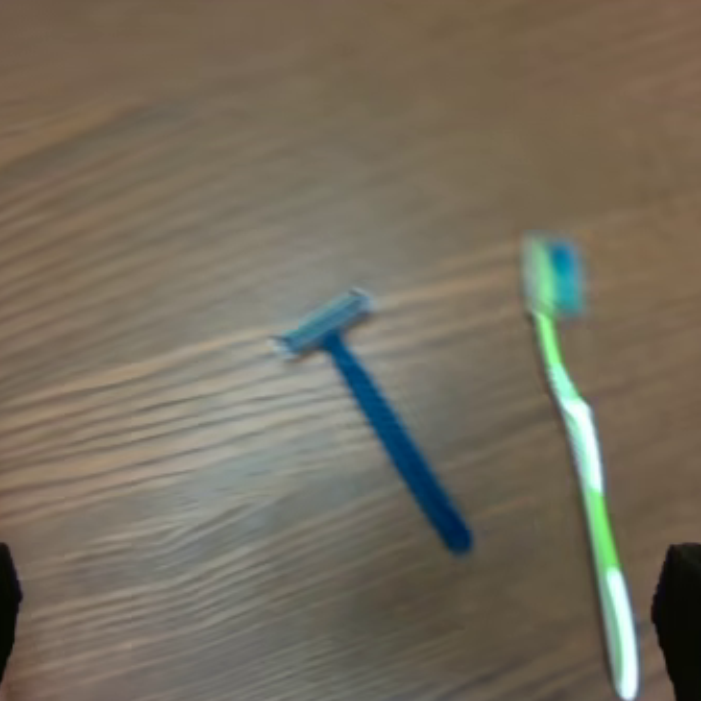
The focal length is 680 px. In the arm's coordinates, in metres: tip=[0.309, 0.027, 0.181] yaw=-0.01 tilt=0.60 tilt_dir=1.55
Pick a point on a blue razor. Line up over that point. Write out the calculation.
Blue razor: pixel (320, 330)
Spot straight below the gripper: (324, 497)
Gap right in the image ≈ -0.003 m
Gap up in the image ≈ 0.072 m
Image right, in the arm's axes = (cos(yaw), sin(yaw)) = (cos(-0.01), sin(-0.01)) = (1.000, -0.010)
Image up, in the arm's axes = (-sin(yaw), cos(yaw)) = (0.010, 1.000)
Move = gap right * image right + gap up * image up = -0.003 * (1.000, -0.010) + 0.072 * (0.010, 1.000) = (-0.002, 0.072) m
Target = tip + move = (0.309, 0.027) + (-0.002, 0.072) = (0.307, 0.099) m
Length of the move = sqrt((-0.002)^2 + 0.072^2) = 0.072 m
Lined up before moving (within 0.02 m)? 0.072 >= 0.02, so no
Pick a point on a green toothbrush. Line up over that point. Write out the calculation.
Green toothbrush: pixel (551, 274)
Spot straight below the gripper: (324, 497)
Gap right in the image ≈ 0.097 m
Gap up in the image ≈ 0.095 m
Image right, in the arm's axes = (cos(yaw), sin(yaw)) = (cos(-0.01), sin(-0.01)) = (1.000, -0.010)
Image up, in the arm's axes = (-sin(yaw), cos(yaw)) = (0.010, 1.000)
Move = gap right * image right + gap up * image up = 0.097 * (1.000, -0.010) + 0.095 * (0.010, 1.000) = (0.098, 0.094) m
Target = tip + move = (0.309, 0.027) + (0.098, 0.094) = (0.407, 0.121) m
Length of the move = sqrt(0.098^2 + 0.094^2) = 0.136 m
Lined up before moving (within 0.02 m)? 0.136 >= 0.02, so no
